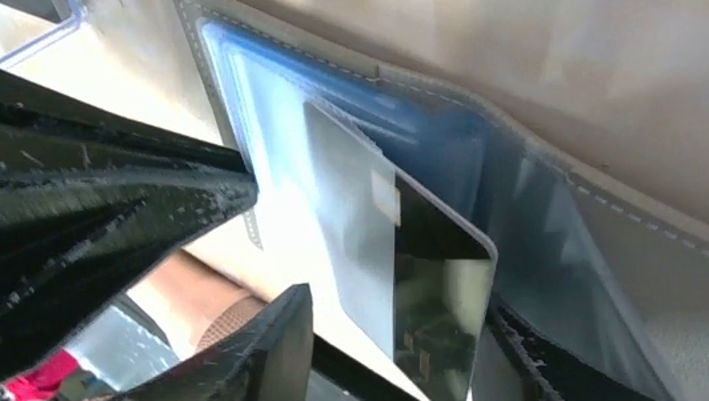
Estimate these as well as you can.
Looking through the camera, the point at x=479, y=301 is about 11.6 cm away.
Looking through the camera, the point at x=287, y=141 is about 14.1 cm away.
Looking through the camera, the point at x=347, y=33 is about 12.2 cm away.
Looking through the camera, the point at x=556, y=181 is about 10.5 cm away.
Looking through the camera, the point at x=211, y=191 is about 15.7 cm away.
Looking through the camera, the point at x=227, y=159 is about 16.4 cm away.
